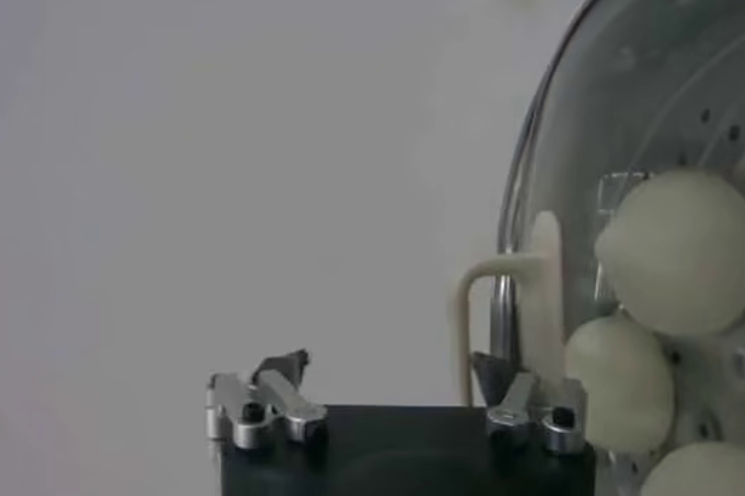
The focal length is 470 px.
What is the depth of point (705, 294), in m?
0.19
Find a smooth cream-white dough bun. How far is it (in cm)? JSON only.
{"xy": [679, 238], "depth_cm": 19.4}
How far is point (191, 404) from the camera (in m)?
0.51
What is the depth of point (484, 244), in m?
0.51
